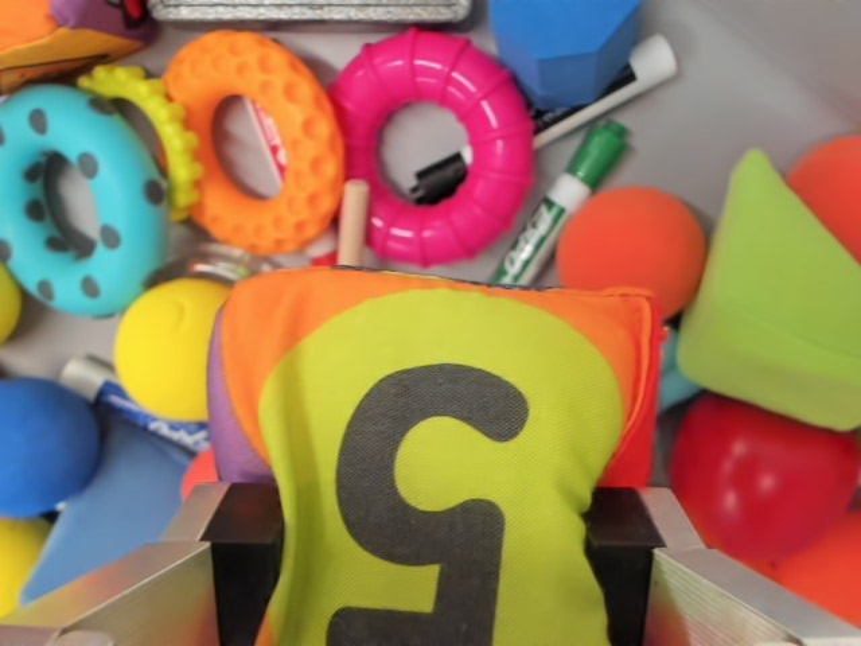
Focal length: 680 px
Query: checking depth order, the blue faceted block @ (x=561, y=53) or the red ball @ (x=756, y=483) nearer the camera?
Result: The blue faceted block
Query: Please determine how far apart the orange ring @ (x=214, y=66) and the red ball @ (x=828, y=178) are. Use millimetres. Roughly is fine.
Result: About 248 millimeters
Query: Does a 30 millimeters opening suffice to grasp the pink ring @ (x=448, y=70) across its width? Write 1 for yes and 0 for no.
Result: 0
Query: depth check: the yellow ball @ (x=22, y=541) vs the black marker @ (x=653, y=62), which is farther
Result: The yellow ball
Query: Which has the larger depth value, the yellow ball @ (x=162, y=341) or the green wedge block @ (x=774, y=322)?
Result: The yellow ball
